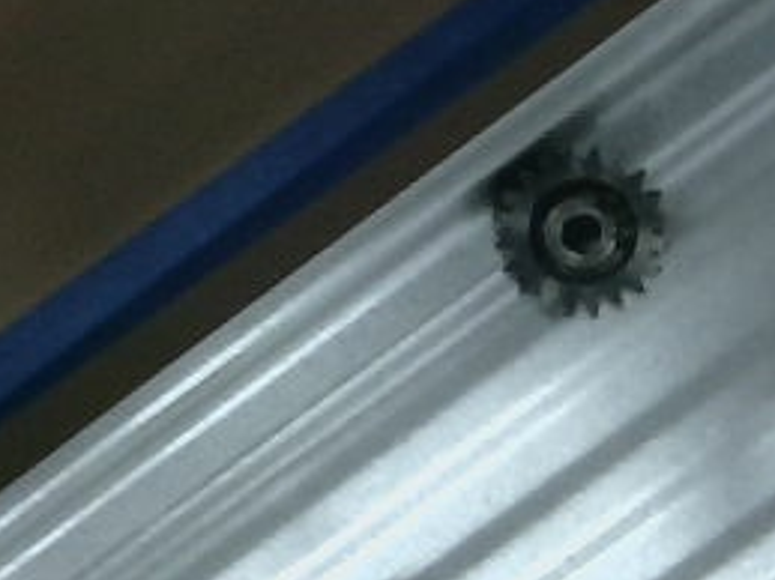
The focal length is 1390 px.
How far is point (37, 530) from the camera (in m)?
0.182
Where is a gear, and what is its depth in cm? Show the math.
Location: (576, 219)
Opposite edges: (498, 231), (662, 231)
Size in pixels = 662 - 498 = 164 px
True size: about 2.0 cm
Depth = focal length * true size / size in pixels = 1390 * 2.0 / 164 = 17.0 cm
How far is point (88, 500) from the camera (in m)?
0.182
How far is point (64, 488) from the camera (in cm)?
17.7
